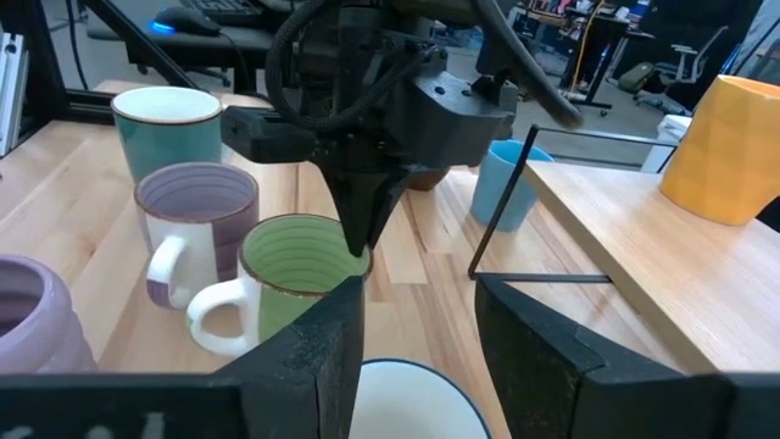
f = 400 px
<question>In a camera frame with z pointing forward, is the z-offset from the green mug at (296, 260) to the blue mug at (502, 166) negative or positive?</question>
<answer>Positive.</answer>
<question>If the green mug at (296, 260) were moved to exactly where the blue mug at (502, 166) is, would it look bigger in the photo?</question>
<answer>No.</answer>
<question>Suppose the white handle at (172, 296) slid a tiny bit left within the picture. Would its on-screen distance from the blue mug at (502, 166) grow?</question>
<answer>Yes.</answer>
<question>If the green mug at (296, 260) tows the white handle behind it, which way is the pair heading in the image, right or left?</question>
<answer>Right.</answer>
<question>A list of the two items meant to run from left to right was accidentally written right to left. Which item heads that mistaken list, the green mug at (296, 260) or the blue mug at (502, 166)?</question>
<answer>The blue mug.</answer>
